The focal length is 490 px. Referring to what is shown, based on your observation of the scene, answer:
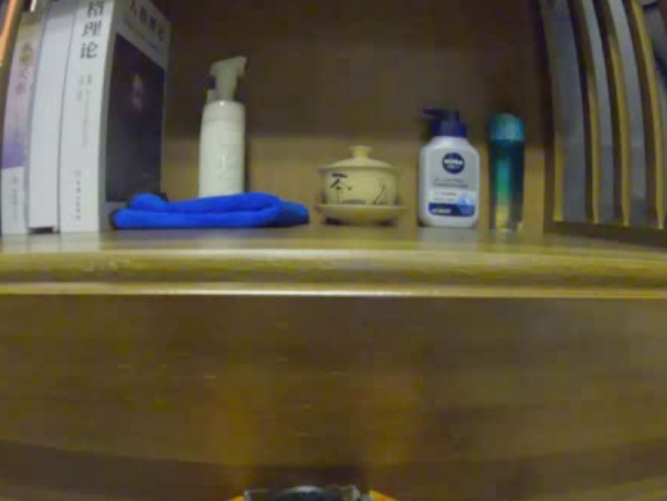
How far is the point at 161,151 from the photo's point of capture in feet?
1.64

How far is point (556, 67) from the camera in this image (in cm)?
47.3

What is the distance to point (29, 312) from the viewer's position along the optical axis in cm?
15.1

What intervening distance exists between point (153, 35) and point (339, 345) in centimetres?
44.1

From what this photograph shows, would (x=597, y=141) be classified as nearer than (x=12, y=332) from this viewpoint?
No

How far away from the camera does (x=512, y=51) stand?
504mm

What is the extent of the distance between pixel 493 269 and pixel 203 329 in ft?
0.34

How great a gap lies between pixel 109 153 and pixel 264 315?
11.46 inches

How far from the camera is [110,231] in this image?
36.9 cm

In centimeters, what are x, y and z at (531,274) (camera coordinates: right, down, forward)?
(7.3, 0.8, 17.1)

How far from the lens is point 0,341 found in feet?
0.49

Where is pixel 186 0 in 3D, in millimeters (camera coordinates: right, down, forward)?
(-163, -340, 482)

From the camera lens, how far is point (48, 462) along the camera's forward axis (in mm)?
149

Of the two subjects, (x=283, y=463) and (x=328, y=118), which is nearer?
(x=283, y=463)

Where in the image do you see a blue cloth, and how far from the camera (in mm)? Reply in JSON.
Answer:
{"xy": [209, 210], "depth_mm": 378}

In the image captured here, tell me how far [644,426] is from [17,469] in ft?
0.87

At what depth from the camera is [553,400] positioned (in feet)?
0.54

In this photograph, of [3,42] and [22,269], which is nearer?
[22,269]
